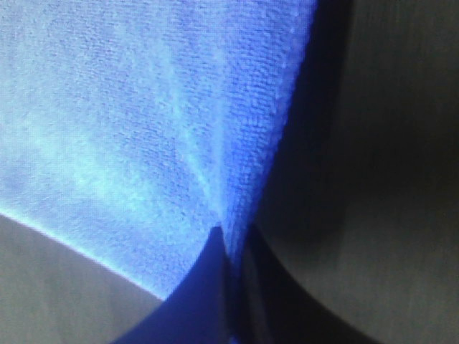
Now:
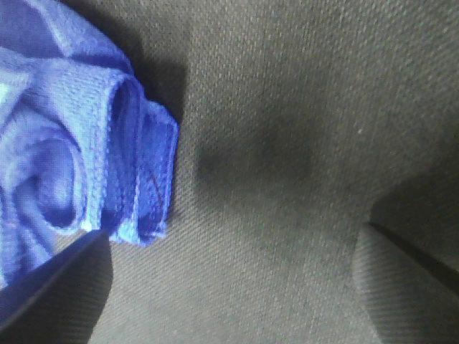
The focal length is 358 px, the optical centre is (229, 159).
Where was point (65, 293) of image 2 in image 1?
on the gripper
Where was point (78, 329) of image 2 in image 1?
on the gripper
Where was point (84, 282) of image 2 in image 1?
on the gripper
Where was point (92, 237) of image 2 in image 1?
on the gripper
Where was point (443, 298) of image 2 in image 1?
on the gripper
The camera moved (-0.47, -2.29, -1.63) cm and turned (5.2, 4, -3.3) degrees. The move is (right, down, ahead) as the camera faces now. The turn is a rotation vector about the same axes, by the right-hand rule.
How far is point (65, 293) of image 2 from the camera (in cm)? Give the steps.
In image 1: it moves with the camera, so can't triangulate
Estimated depth ~ 8.9 cm
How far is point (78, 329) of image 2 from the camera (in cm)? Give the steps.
In image 1: it moves with the camera, so can't triangulate
Estimated depth ~ 9.6 cm
